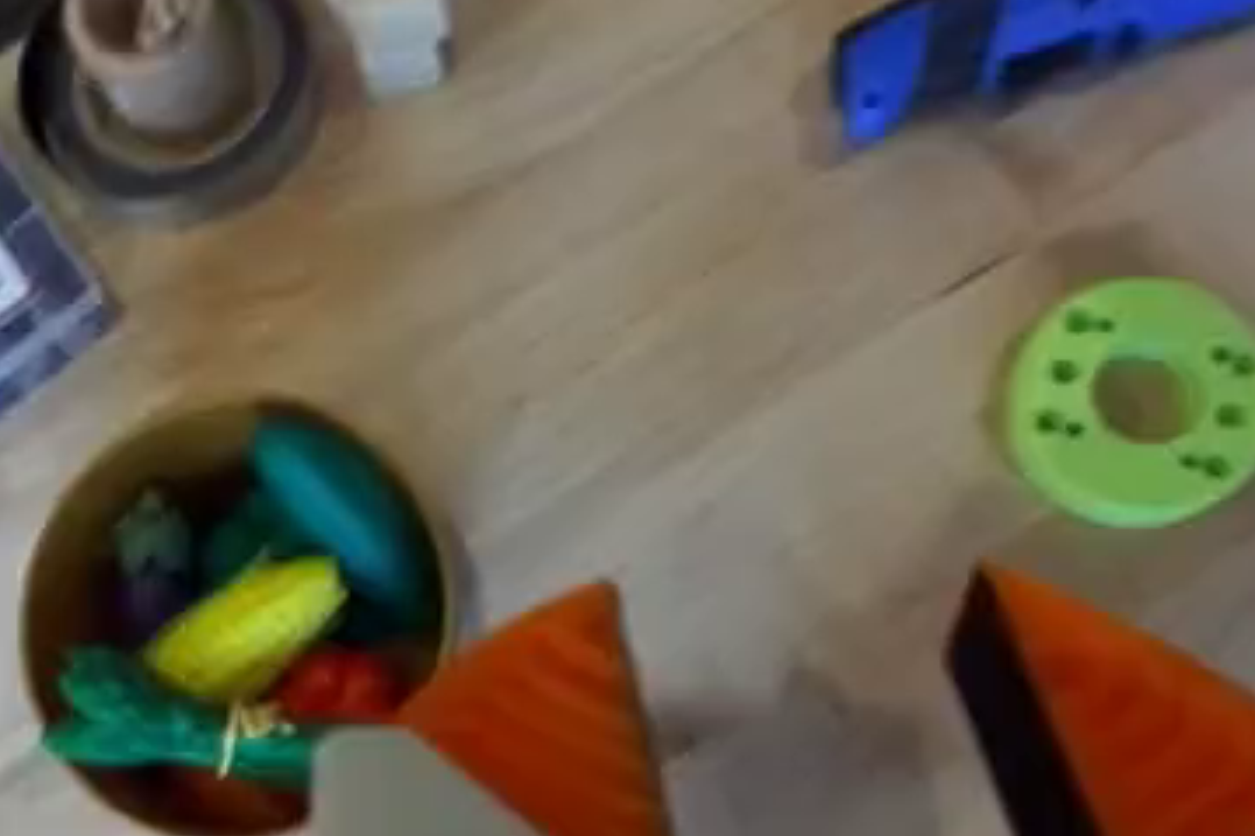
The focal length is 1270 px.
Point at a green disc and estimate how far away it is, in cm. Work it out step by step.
Location: (1141, 390)
Opposite edges: (1141, 281), (1141, 526)
Span in the image = 526 − 281 = 245 px
Actual span ≈ 9.2 cm
Distance = focal length × actual span ÷ span in the image = 1270 × 9.2 ÷ 245 = 47.7 cm
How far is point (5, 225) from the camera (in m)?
0.509
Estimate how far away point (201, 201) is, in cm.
51.7
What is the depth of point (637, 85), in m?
0.527
